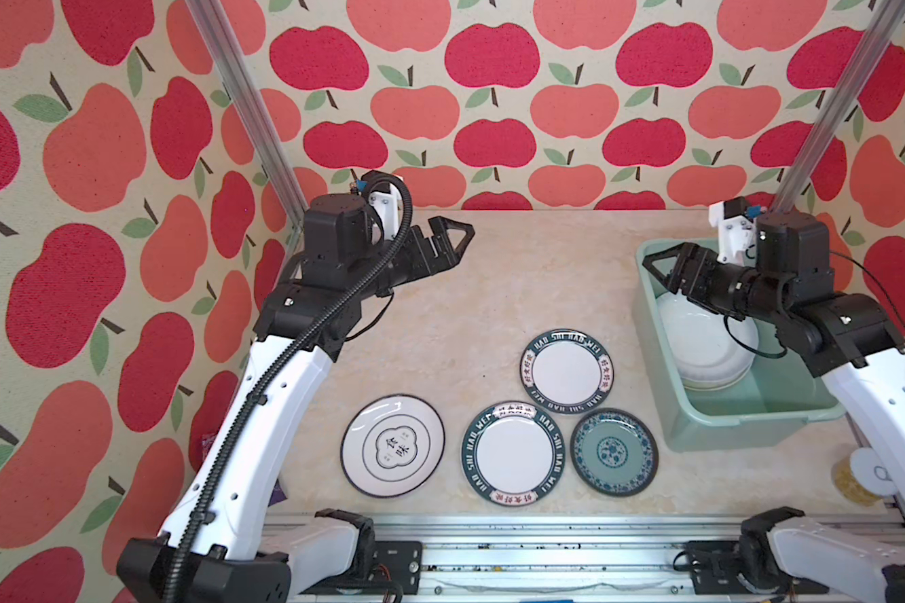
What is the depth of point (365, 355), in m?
0.983
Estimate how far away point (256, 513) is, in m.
0.410
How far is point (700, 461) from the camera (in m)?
0.865
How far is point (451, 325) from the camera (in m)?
1.043
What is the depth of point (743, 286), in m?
0.577
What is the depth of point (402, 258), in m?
0.605
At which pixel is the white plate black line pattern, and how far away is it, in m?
(392, 446), 0.868 m
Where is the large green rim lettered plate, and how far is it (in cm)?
(512, 452), 86.0 cm
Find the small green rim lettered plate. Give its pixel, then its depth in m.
(565, 370), 0.958 m
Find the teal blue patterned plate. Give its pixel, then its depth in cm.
(614, 451), 86.7 cm
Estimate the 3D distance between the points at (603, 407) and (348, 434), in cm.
46.1
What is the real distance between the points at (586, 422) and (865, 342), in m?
0.517
